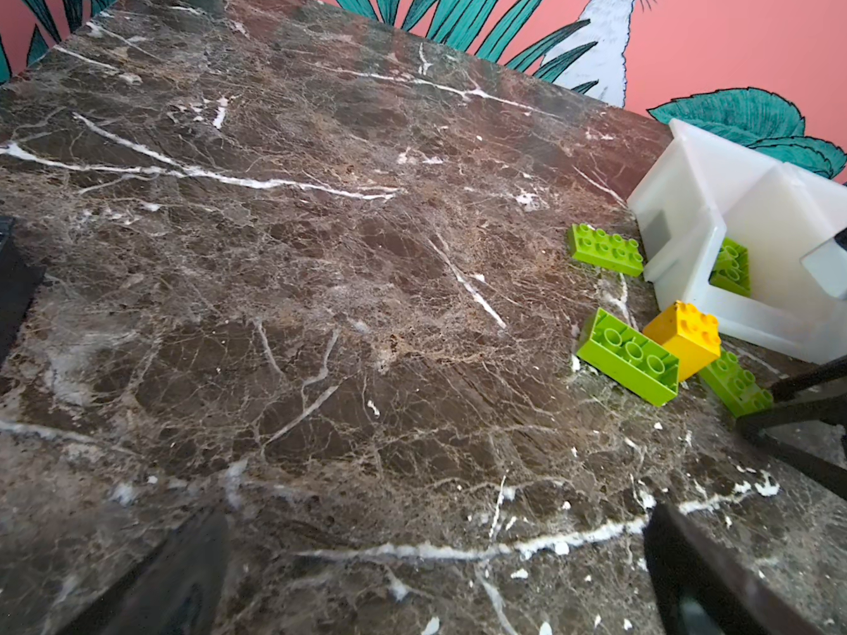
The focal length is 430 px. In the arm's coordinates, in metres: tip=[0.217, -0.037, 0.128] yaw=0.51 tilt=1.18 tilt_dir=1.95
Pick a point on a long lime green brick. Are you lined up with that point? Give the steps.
Long lime green brick: pixel (614, 348)
Going straight down, the gripper lands at: (345, 596)
Offset right in the picture ~ 0.161 m
Offset up in the picture ~ 0.129 m
Picture right, in the arm's axes = (cos(yaw), sin(yaw)) = (cos(0.51), sin(0.51)) = (0.873, 0.488)
Picture up, in the arm's axes = (-sin(yaw), cos(yaw)) = (-0.488, 0.873)
Move = offset right * picture right + offset up * picture up = 0.161 * (0.873, 0.488) + 0.129 * (-0.488, 0.873) = (0.078, 0.191) m
New position = tip + move = (0.217, -0.037) + (0.078, 0.191) = (0.295, 0.154) m
Distance to move = sqrt(0.078**2 + 0.191**2) = 0.206 m
Lined up (within 0.02 m)? 0.206 >= 0.02, so no
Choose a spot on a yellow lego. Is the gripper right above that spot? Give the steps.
Yellow lego: pixel (682, 326)
Going straight down, the gripper lands at: (345, 596)
Offset right in the picture ~ 0.207 m
Offset up in the picture ~ 0.141 m
Picture right, in the arm's axes = (cos(yaw), sin(yaw)) = (cos(0.51), sin(0.51)) = (0.873, 0.488)
Picture up, in the arm's axes = (-sin(yaw), cos(yaw)) = (-0.488, 0.873)
Move = offset right * picture right + offset up * picture up = 0.207 * (0.873, 0.488) + 0.141 * (-0.488, 0.873) = (0.112, 0.224) m
New position = tip + move = (0.217, -0.037) + (0.112, 0.224) = (0.329, 0.187) m
Distance to move = sqrt(0.112**2 + 0.224**2) = 0.250 m
Lined up (within 0.02 m)? 0.250 >= 0.02, so no
